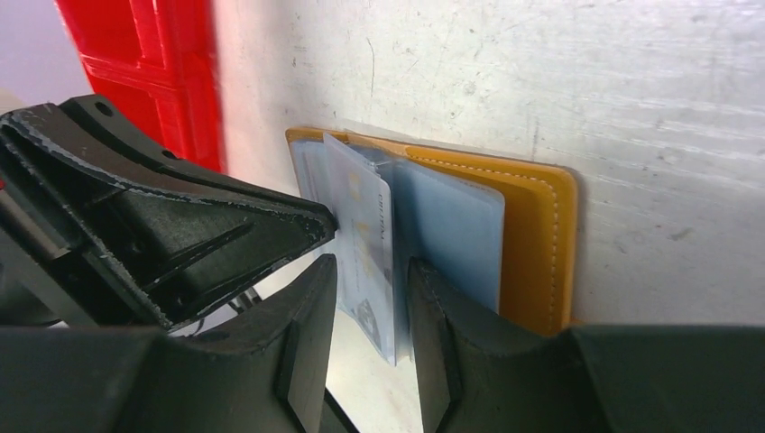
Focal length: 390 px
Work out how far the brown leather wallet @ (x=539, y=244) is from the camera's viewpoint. 10.0 centimetres.
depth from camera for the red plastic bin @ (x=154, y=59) 26.8 centimetres.
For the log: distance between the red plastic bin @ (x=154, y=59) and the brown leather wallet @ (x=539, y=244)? 28.2 centimetres.
